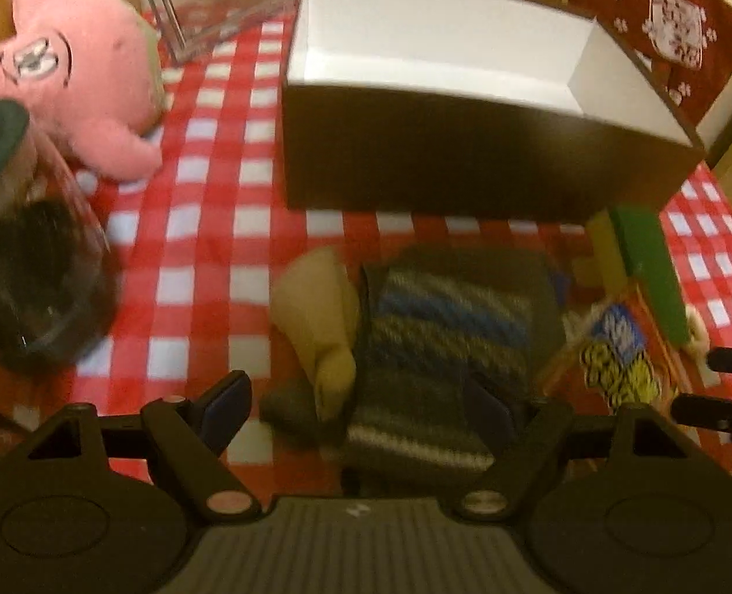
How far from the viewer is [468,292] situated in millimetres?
248

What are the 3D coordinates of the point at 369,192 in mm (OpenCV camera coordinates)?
(2, -77, 315)

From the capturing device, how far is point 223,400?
120 millimetres

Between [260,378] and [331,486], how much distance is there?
0.081 m

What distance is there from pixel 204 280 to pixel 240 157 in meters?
0.124

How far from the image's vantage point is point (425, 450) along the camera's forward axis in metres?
0.207

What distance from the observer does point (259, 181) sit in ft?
1.119

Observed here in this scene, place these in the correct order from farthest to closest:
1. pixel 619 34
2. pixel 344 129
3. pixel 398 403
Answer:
pixel 619 34 → pixel 344 129 → pixel 398 403

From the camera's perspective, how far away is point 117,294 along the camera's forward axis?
276 millimetres

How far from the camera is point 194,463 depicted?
7.2 cm

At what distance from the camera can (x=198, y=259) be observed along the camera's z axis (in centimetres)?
30.0

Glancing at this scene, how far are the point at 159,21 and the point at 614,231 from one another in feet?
1.582

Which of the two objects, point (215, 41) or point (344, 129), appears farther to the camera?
point (215, 41)

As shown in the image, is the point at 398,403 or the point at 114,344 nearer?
the point at 398,403

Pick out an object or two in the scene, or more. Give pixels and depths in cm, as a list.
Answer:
- striped knit cloth (441,344): 23.3 cm
- red-and-white checked tablecloth (208,228): 31.3 cm

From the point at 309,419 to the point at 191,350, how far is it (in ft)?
0.317

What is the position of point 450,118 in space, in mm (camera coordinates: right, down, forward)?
(54, -111, 252)

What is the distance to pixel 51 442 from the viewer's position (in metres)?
0.072
